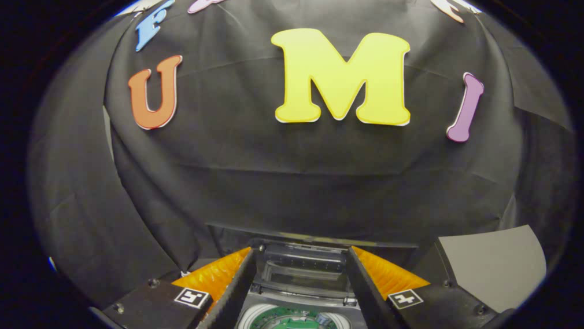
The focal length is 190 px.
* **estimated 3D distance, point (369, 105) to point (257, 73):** 30.6 centimetres
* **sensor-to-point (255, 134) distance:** 52.6 centimetres
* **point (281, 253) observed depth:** 23.6 centimetres
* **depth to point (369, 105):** 43.4 centimetres
